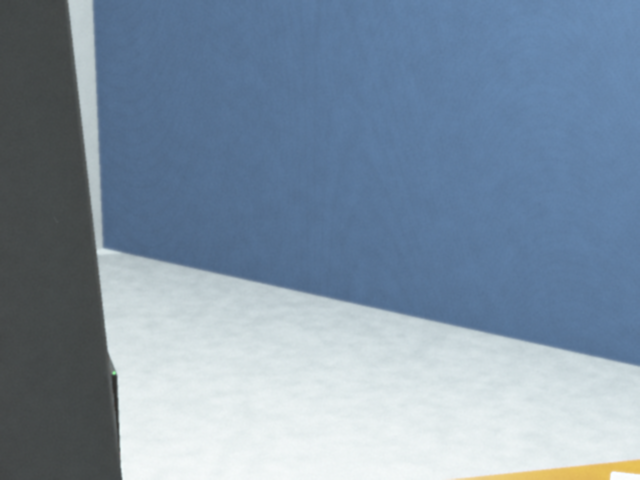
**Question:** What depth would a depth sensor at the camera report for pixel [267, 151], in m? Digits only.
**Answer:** 4.72

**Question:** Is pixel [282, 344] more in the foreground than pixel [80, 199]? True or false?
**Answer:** false

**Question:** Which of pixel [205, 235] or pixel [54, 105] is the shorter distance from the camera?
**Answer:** pixel [54, 105]

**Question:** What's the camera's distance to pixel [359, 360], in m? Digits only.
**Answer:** 4.00

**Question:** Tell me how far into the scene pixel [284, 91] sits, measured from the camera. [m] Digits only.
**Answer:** 4.61

